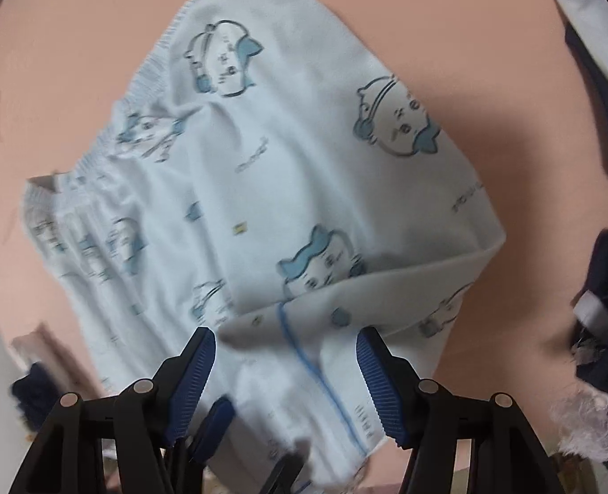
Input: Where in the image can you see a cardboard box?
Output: I can't see the cardboard box here.
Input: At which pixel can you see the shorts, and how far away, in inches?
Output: column 289, row 164, 4.5 inches
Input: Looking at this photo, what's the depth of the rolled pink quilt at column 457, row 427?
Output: I can't see the rolled pink quilt here.
